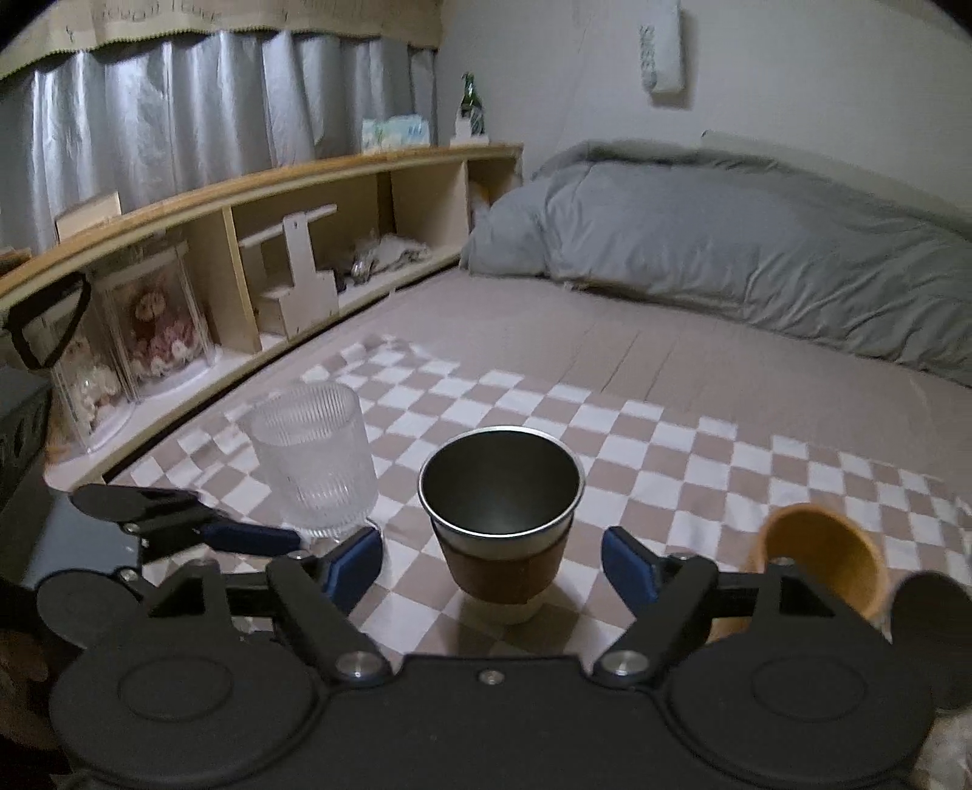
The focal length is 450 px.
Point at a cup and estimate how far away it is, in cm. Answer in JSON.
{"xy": [501, 492], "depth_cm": 26.0}
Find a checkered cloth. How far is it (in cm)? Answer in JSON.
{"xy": [697, 484], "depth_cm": 35.9}
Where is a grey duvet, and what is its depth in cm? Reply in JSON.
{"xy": [760, 242], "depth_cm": 81.0}
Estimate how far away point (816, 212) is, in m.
0.81
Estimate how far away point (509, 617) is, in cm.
25.6
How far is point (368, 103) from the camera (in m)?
1.05
